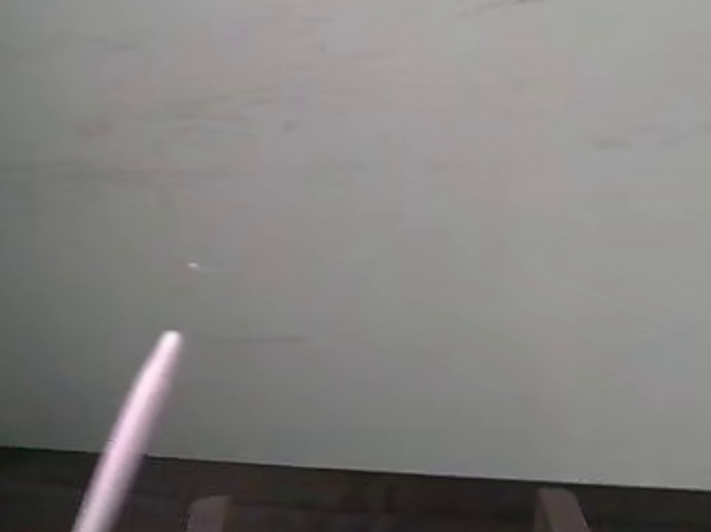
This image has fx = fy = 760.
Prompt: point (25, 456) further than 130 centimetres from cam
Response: nope

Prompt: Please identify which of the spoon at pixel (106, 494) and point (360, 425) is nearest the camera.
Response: spoon at pixel (106, 494)

